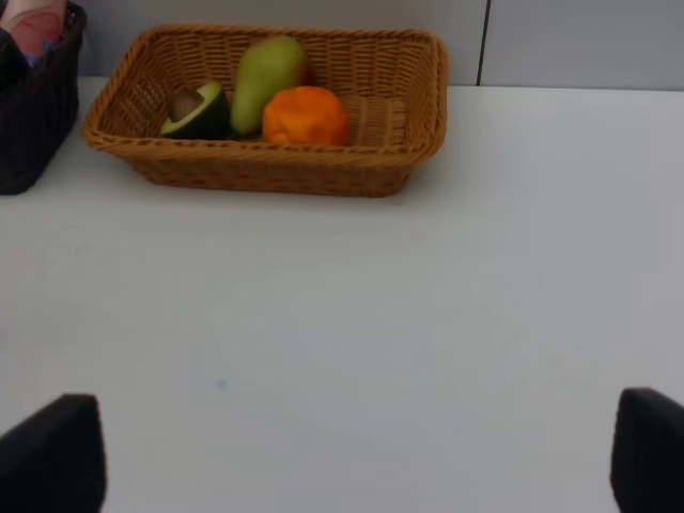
Who is nearer to the camera, pixel (451,175) or pixel (372,391)?
[A] pixel (451,175)
[B] pixel (372,391)
Answer: B
So how far away from us is pixel (185,277) in this picture?
[A] 838 millimetres
[B] 504 millimetres
[C] 1395 millimetres
Answer: B
depth of pixel (546,366)
[A] 219 millimetres
[B] 439 millimetres
Answer: B
At what distance from the camera does pixel (196,300) appear?
[A] 1001 millimetres
[B] 487 millimetres
Answer: B
Straight-line distance, pixel (451,175) to pixel (484,247)?
[A] 144 millimetres
[B] 92 millimetres
[C] 225 millimetres
Answer: B
